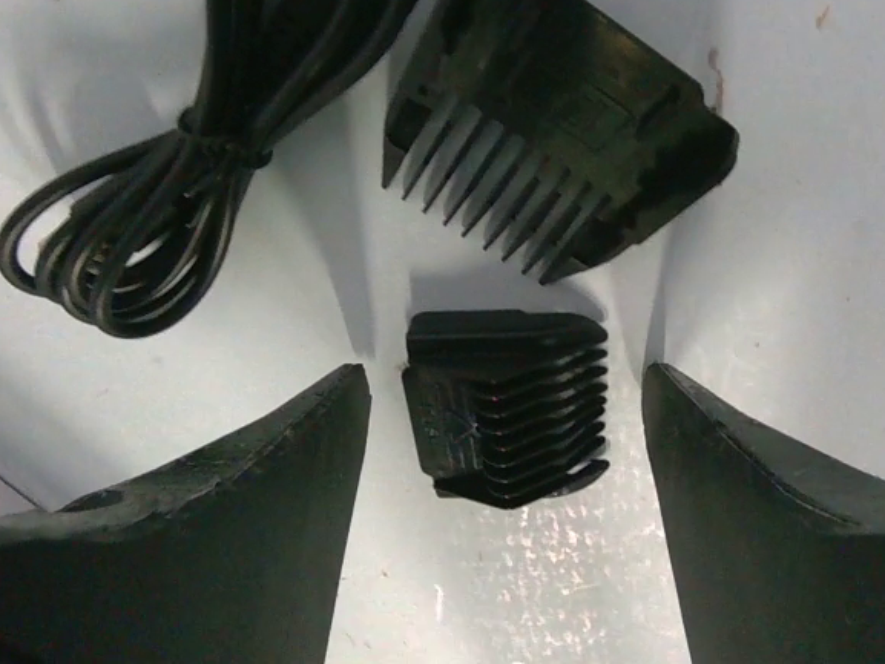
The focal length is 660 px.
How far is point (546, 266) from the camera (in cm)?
13.5
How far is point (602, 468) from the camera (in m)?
0.161
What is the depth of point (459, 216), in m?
0.134
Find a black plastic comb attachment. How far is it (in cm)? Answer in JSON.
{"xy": [503, 376], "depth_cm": 13.5}
